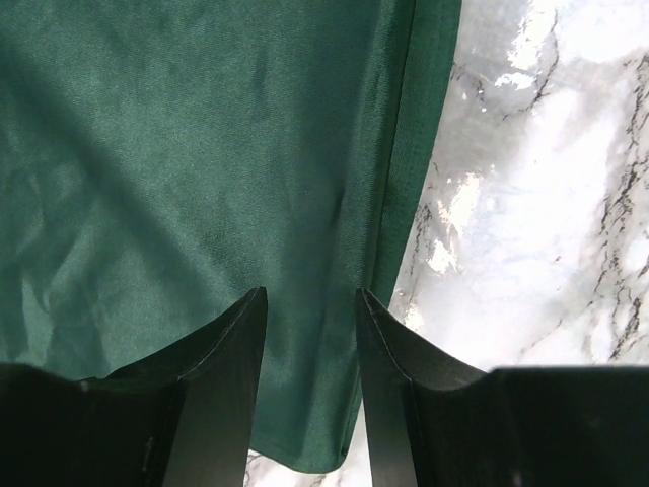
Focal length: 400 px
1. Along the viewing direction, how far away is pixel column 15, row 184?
17.4cm.
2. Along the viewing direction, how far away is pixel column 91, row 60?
15.4cm.
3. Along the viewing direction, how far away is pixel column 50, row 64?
15.6cm.
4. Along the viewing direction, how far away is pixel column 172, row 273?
18.0cm.
